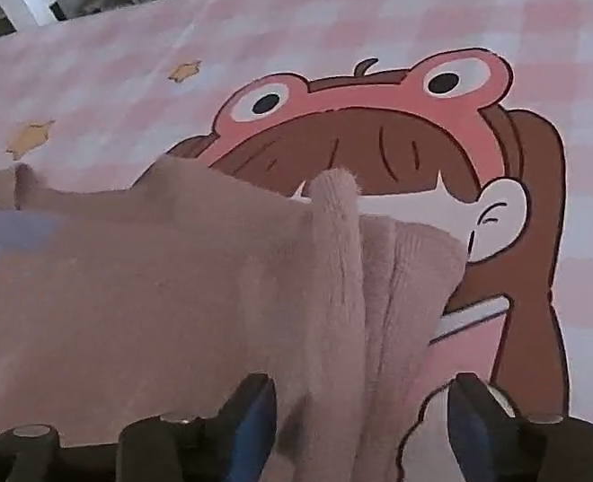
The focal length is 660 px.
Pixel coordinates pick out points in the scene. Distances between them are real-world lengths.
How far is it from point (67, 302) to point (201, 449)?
16.0cm

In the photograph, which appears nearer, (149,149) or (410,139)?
(410,139)

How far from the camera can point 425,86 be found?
0.277 metres

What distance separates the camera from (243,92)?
0.330 m

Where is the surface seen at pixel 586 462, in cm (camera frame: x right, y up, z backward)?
(3.7, -2.9, -7.8)

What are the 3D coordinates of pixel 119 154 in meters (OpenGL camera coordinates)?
(-0.091, 0.043, -0.333)

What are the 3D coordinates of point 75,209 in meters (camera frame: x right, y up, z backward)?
(-0.098, 0.014, -0.287)

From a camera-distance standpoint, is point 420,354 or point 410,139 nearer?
point 420,354

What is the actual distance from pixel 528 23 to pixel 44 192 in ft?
0.812

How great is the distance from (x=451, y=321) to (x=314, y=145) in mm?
111

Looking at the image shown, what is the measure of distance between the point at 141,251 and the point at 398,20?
177 millimetres

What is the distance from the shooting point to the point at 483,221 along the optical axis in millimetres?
216

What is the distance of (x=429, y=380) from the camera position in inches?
7.28

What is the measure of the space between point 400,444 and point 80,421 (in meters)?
0.091

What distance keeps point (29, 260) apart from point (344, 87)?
158 mm

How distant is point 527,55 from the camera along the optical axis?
26.7 centimetres

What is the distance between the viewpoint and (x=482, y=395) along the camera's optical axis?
11.5 centimetres

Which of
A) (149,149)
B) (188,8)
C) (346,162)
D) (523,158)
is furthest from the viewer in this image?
(188,8)

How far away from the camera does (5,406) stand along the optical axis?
0.196m

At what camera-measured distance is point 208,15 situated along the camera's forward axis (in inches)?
16.15

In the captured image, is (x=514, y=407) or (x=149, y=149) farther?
(x=149, y=149)

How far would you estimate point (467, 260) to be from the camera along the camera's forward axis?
0.680 ft

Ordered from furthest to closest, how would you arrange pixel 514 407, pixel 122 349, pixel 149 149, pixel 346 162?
pixel 149 149, pixel 346 162, pixel 122 349, pixel 514 407
